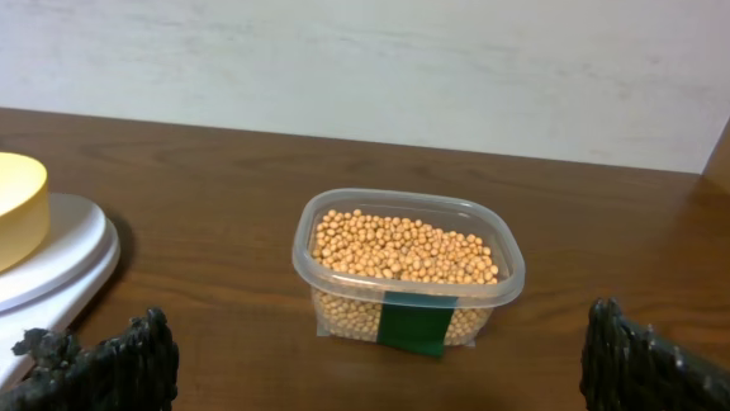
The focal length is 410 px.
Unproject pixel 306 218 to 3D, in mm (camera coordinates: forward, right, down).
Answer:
(306, -43, 10)

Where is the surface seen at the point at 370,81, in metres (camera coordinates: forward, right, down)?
(0.576, 0.008, -0.173)

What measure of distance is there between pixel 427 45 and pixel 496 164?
191 millimetres

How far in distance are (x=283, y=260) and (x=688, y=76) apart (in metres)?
0.618

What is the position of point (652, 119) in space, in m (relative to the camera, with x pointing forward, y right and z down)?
(0.605, 0.431, -0.128)

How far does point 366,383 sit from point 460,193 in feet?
0.950

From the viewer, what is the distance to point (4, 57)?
55.6 cm

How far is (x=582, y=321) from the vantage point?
32.8 centimetres

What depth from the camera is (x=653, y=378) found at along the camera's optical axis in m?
0.068

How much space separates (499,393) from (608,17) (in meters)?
0.515

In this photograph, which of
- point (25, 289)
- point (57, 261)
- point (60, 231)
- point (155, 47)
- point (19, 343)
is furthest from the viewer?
point (155, 47)

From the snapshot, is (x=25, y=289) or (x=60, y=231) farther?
(x=60, y=231)

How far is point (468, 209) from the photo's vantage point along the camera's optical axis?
33.9 cm

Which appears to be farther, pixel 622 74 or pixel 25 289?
pixel 622 74

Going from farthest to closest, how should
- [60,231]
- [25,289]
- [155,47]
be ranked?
[155,47] > [60,231] > [25,289]

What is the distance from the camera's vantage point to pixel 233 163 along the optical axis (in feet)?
1.717

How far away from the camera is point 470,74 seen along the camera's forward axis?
57.1 centimetres

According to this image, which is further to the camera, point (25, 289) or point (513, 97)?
point (513, 97)

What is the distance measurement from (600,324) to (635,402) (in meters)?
0.017

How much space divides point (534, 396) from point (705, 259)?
0.292m

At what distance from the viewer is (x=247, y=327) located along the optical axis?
0.991 feet

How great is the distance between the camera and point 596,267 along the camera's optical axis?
1.282 ft

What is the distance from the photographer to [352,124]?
1.995 feet
